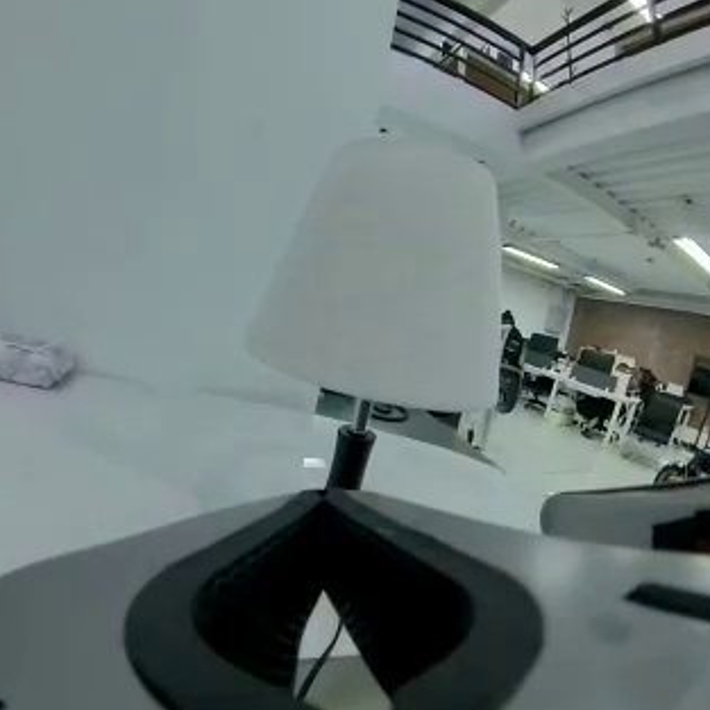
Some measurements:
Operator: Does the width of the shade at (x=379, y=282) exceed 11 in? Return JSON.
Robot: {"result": false}
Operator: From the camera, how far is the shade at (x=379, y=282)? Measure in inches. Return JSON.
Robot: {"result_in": 8.0}
